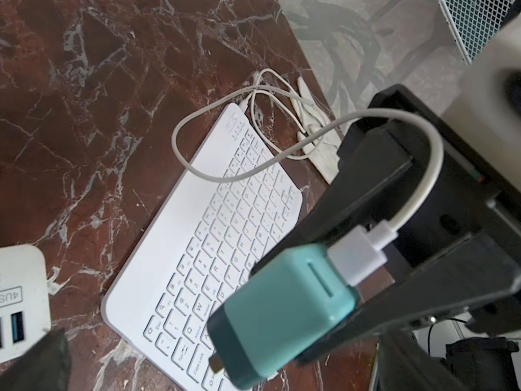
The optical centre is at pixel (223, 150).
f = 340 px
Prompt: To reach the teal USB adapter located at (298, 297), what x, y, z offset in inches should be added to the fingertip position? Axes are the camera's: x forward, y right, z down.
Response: (0.6, 1.0, -0.3)

